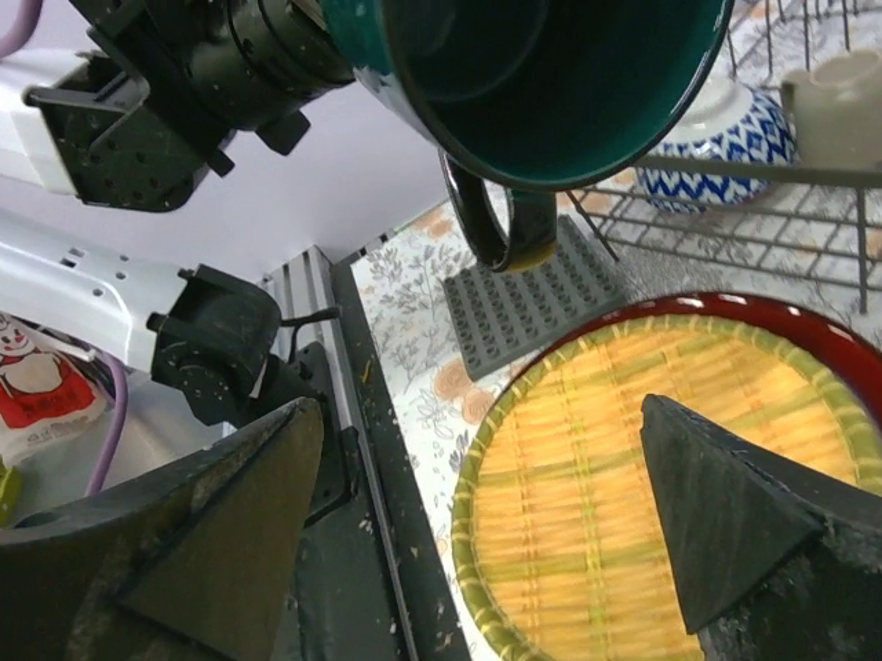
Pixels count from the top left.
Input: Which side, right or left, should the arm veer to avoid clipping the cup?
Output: Left.
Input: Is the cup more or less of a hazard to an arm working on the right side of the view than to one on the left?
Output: More.
